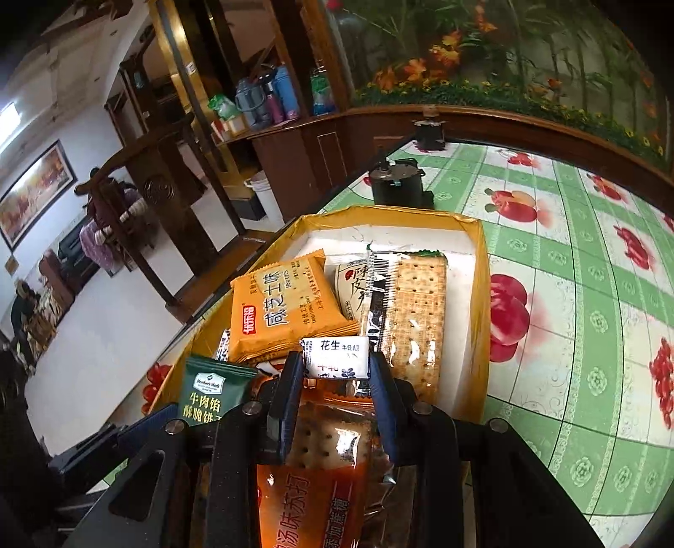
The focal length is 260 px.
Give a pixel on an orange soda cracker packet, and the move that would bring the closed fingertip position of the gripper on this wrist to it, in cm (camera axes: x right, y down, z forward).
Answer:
[319,471], offset (-0.6, 3.8, -4.1)

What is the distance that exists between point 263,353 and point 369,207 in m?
0.158

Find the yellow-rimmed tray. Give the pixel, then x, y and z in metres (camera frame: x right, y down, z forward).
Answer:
(484, 269), at (0.103, -0.014, 0.154)

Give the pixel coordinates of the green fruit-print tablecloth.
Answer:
(590,261)

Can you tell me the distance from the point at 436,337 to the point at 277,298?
0.100 m

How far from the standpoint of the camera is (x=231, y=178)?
1.886 metres

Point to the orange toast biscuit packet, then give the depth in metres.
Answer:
[286, 304], 0.160 metres

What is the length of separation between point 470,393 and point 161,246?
3099 millimetres

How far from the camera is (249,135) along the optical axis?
1.321 meters

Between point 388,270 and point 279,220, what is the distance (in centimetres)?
186.2

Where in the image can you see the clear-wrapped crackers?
(415, 312)

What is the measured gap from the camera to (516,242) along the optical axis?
0.217 metres

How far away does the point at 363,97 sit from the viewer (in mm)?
1048

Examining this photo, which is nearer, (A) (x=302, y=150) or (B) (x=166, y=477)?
(B) (x=166, y=477)

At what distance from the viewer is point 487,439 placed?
0.198 feet

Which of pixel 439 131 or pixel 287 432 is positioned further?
pixel 439 131

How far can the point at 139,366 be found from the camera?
4.135 ft

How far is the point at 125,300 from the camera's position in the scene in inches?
73.84

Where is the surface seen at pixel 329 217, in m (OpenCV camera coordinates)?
(-0.004, -0.074, 0.253)

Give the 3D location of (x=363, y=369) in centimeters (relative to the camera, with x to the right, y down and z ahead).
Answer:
(1.4, 3.7, 11.8)

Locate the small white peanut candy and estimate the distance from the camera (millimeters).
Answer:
[334,358], 121 millimeters

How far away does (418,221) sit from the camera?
0.700 feet

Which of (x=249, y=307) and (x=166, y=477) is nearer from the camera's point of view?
(x=166, y=477)
